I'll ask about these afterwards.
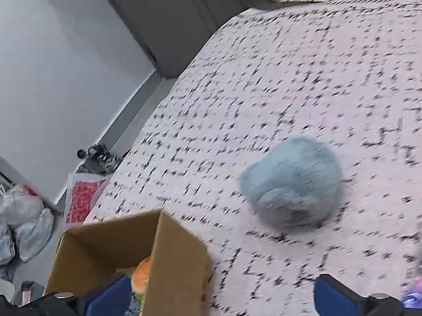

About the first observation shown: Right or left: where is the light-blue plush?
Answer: Right
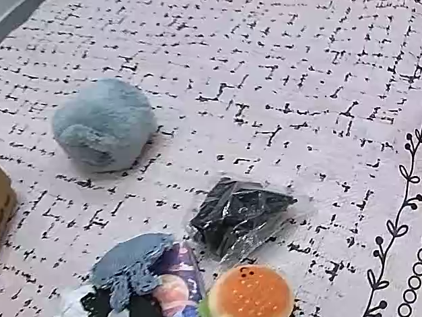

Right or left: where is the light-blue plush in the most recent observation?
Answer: Left
